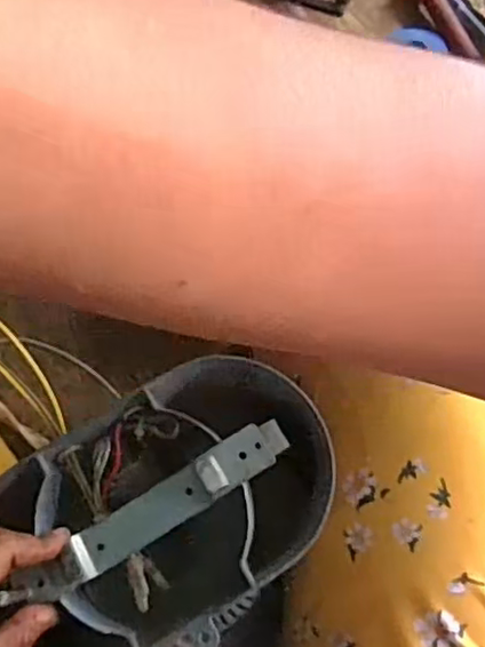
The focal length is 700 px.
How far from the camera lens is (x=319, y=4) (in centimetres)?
64.8

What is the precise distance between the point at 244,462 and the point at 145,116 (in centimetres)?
32.7

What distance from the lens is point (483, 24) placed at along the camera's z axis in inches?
24.30

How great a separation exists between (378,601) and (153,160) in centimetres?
40.4

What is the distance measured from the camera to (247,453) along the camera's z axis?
387mm

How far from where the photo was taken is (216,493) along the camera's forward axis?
0.381 meters

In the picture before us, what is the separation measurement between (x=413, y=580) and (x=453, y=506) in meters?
0.049

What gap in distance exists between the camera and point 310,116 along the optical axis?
0.291 feet

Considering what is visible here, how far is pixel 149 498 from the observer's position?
0.396 metres

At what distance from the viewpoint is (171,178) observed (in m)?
0.079

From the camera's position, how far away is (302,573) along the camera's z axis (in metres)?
0.462

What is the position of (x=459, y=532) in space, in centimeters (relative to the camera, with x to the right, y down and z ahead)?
(12.7, 12.1, 41.1)

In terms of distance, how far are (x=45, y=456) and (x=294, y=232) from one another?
13.54 inches

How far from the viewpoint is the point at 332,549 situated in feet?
1.432

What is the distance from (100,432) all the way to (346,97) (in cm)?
35.3

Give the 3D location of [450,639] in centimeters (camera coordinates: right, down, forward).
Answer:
(12.2, 18.4, 41.4)

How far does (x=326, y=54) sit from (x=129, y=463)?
34.9 centimetres

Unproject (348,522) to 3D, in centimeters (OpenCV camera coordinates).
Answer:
(6.5, 12.0, 42.8)
